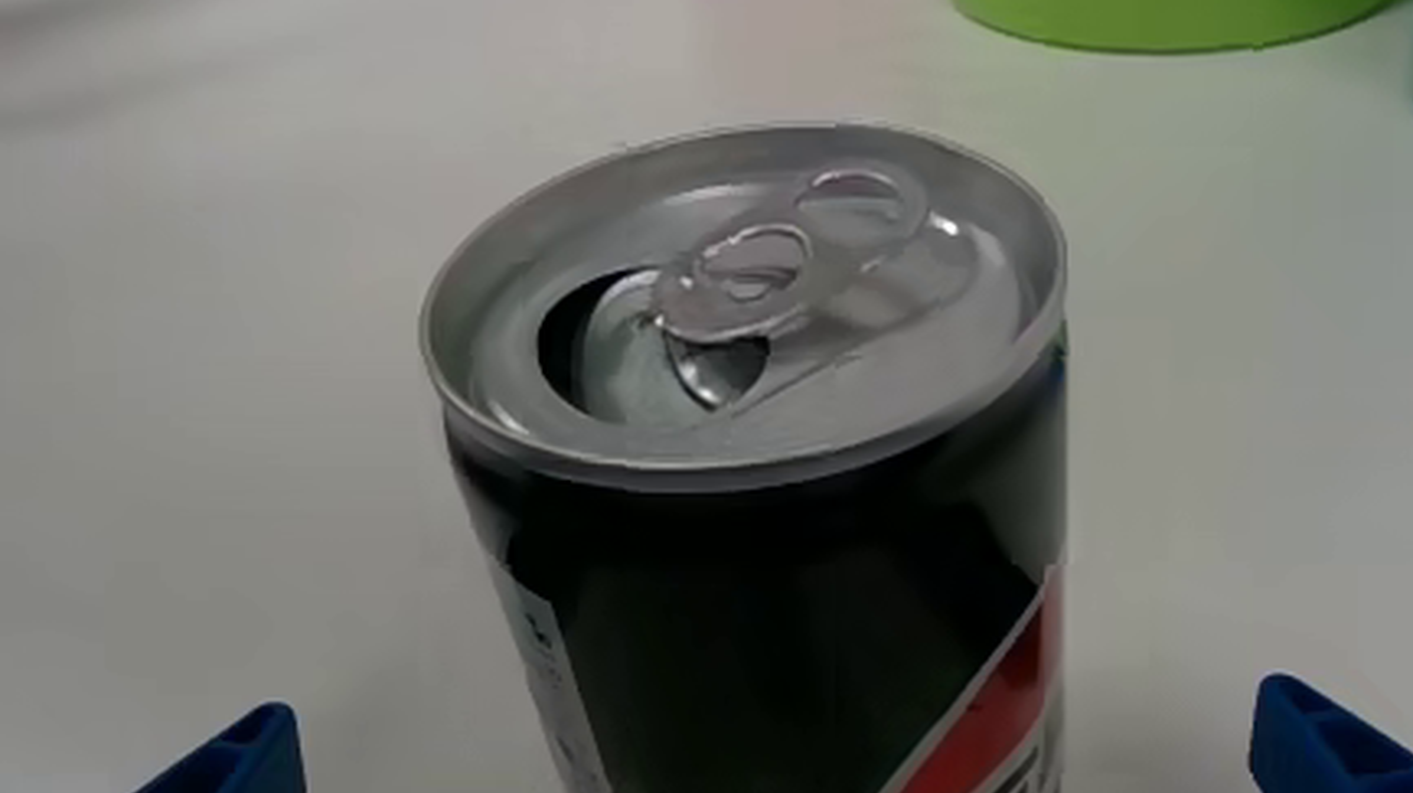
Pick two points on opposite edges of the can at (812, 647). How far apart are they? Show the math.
Actual size ≈ 4.8 cm
Edge pixels: (520, 647), (1058, 647)
Apparent size = 1058 - 520 = 538 px
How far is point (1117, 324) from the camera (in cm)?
27.4
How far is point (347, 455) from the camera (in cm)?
26.7
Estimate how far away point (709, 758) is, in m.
0.102
